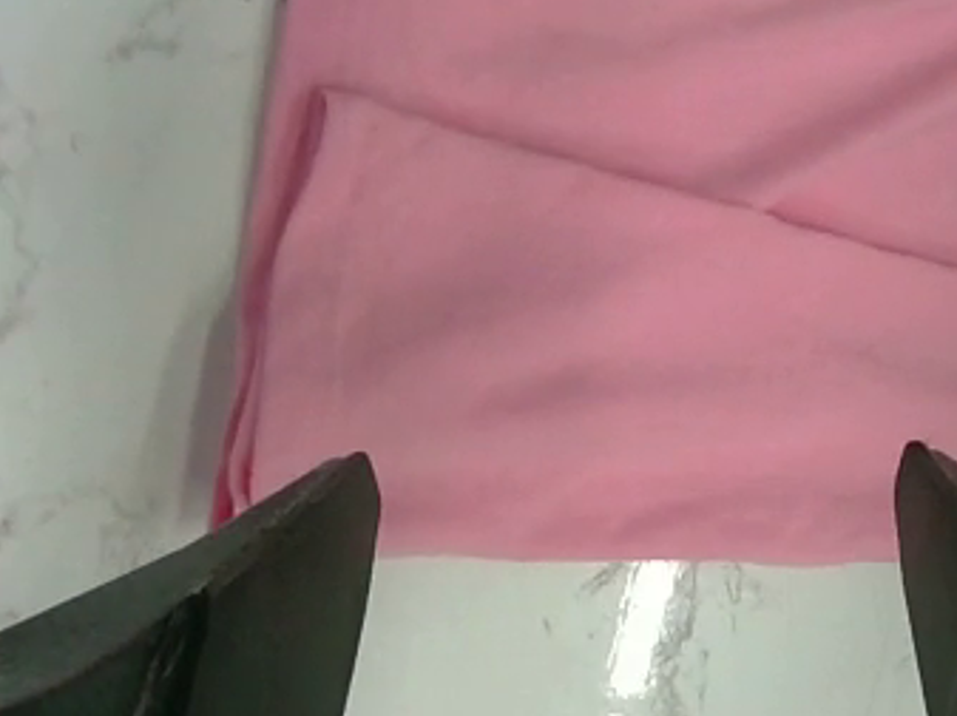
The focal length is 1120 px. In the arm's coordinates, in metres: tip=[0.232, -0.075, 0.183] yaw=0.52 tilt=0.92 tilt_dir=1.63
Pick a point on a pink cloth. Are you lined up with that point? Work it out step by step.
Pink cloth: pixel (813, 66)
Spot straight below the gripper: (309, 361)
Gap right in the picture ≈ 0.168 m
Gap up in the picture ≈ 0.090 m
Picture right, in the arm's axes = (cos(yaw), sin(yaw)) = (cos(0.52), sin(0.52)) = (0.868, 0.497)
Picture up, in the arm's axes = (-sin(yaw), cos(yaw)) = (-0.497, 0.868)
Move = gap right × picture right + gap up × picture up = 0.168 × (0.868, 0.497) + 0.090 × (-0.497, 0.868) = (0.101, 0.162) m
Target = tip + move = (0.232, -0.075) + (0.101, 0.162) = (0.333, 0.087) m
Distance to move = √(0.101² + 0.162²) = 0.191 m
Lined up (within 0.02 m)? 0.191 ≥ 0.02, so no
